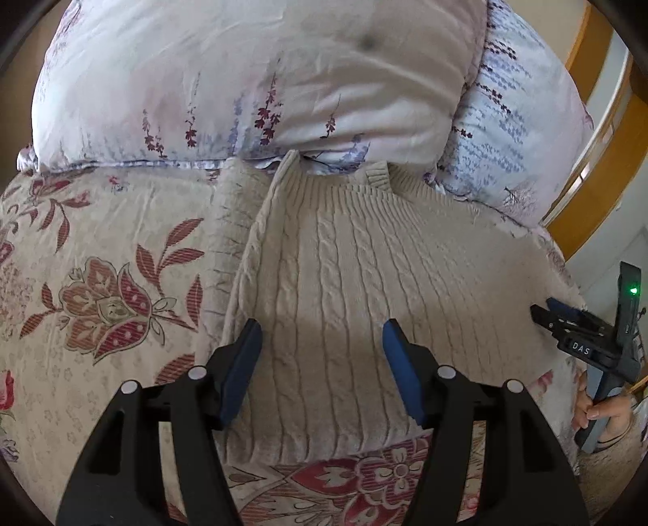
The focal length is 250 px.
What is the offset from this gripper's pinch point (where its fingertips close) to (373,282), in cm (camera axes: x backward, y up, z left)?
(-2.0, 2.4, -3.2)

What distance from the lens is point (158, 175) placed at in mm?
185

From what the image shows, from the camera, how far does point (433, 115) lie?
0.720 feet

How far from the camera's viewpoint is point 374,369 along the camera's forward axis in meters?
0.11

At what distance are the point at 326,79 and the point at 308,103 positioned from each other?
2.5 cm

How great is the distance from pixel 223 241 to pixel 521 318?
0.894 feet

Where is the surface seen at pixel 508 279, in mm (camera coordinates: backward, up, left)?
(-225, -17, -212)

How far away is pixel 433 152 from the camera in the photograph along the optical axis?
0.799 feet

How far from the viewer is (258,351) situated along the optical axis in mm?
101

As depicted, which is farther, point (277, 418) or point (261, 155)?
point (261, 155)

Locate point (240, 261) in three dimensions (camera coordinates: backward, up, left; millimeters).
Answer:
(-132, 2, 45)

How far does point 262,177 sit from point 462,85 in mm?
284

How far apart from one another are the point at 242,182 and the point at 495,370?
0.753 ft

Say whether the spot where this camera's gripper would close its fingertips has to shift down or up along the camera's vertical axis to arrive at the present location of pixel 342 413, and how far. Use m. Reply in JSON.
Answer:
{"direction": "down", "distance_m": 0.032}

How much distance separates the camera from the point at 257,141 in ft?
0.61

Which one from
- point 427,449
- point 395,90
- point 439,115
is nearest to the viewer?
point 427,449

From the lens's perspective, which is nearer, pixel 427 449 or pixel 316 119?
pixel 427 449

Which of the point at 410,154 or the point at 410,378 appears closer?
the point at 410,378

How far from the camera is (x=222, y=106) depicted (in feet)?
0.49

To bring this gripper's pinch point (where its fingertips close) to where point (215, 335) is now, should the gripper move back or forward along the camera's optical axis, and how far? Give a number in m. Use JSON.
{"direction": "back", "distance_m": 0.025}

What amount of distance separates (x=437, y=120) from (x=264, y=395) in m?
0.30

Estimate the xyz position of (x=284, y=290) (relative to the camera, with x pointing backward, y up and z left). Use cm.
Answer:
(-13.0, -1.4, 2.0)

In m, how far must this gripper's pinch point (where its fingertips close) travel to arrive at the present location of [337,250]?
0.05

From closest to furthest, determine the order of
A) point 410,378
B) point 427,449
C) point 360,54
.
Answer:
point 410,378 → point 427,449 → point 360,54

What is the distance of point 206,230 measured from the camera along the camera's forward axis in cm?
16.6

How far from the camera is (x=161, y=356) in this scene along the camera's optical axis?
0.348 feet

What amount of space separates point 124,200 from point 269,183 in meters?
0.13
